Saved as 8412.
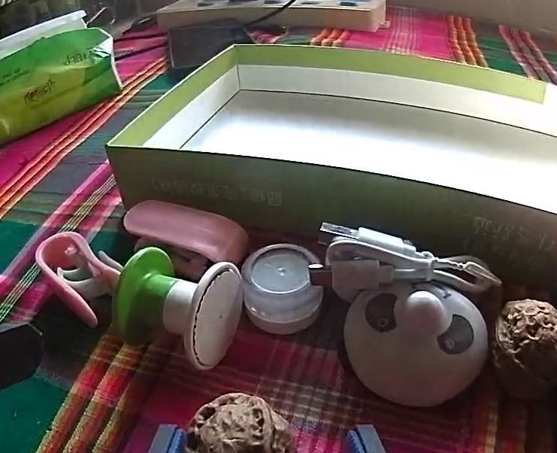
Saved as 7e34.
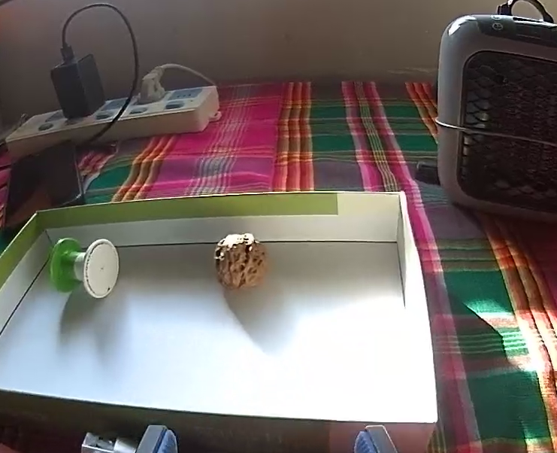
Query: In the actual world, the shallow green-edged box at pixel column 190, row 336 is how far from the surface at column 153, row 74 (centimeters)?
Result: 36.0 centimetres
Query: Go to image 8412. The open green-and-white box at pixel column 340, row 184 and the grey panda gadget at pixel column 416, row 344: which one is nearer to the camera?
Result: the grey panda gadget
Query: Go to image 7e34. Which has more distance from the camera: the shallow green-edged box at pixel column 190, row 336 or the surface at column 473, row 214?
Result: the surface at column 473, row 214
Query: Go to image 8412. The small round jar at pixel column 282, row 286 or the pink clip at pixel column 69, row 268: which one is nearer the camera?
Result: the small round jar
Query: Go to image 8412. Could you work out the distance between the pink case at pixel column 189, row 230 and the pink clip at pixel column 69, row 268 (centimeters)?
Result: 5.6 centimetres
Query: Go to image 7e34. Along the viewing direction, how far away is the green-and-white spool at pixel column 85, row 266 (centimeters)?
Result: 24.4 centimetres
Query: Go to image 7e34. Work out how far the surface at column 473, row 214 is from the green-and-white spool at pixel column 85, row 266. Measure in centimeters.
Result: 24.9 centimetres
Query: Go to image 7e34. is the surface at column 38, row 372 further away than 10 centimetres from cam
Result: yes
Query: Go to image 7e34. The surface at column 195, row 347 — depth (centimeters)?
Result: 22.4 centimetres
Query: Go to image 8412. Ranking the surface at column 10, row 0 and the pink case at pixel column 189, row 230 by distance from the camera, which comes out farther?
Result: the surface at column 10, row 0
